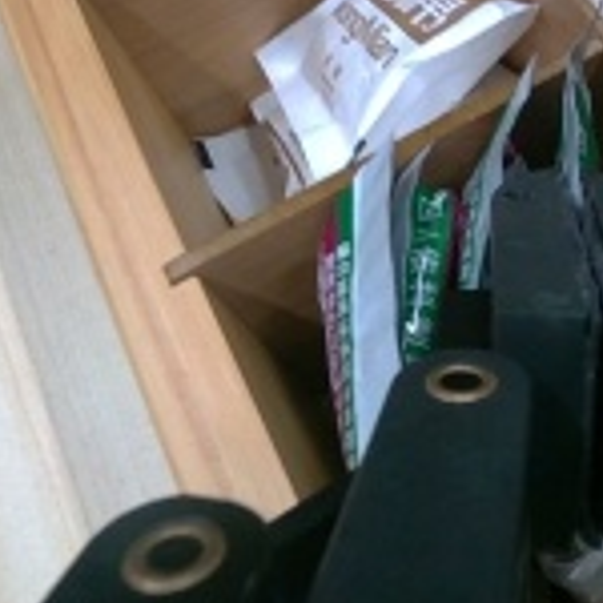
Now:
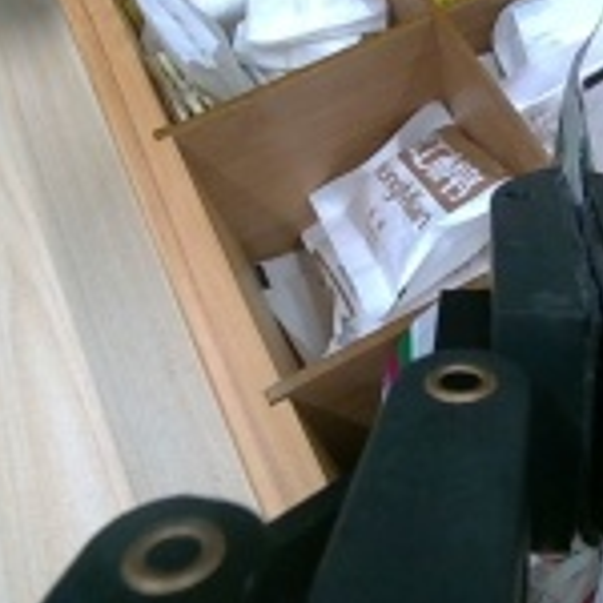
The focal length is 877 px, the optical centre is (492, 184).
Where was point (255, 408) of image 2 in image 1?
[151, 290]
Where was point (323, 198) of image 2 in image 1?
[273, 56]
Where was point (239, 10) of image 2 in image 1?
out of view
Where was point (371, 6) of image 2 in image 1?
out of view
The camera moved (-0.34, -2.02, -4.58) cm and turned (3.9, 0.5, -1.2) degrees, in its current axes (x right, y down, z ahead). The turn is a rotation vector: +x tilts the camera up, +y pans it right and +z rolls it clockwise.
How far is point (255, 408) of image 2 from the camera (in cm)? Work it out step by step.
Same point in image 1: (151, 290)
Lens distortion: small
Corrected for the turn = (151, 290) rotated by (-3.9, -0.5, 1.2) degrees = (136, 344)
Disparity in x = 136 - 255 = -119 px
Pixels from centre = 136 - 492 = -356 px
Depth = (focal length * move right - pixels from centre * move ahead) / disparity = (877 * (-0.34) - (-356) * (-4.58)) / (-119) = (-298.18 - 1630.48) / (-119) = -1928.66 / (-119) = 16.2 cm
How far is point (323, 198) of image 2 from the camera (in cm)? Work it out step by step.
Same point in image 1: (273, 56)
Lens distortion: small
Corrected for the turn = (273, 56) rotated by (-3.9, -0.5, 1.2) degrees = (269, 112)
Disparity in y = 112 - 198 = -86 px
Pixels from centre = 112 - 184 = -72 px
Depth = (focal length * move down - pixels from centre * move ahead) / disparity = (877 * (-2.02) - (-72) * (-4.58)) / (-86) = (-1771.54 - 329.76) / (-86) = -2101.3 / (-86) = 24.4 cm
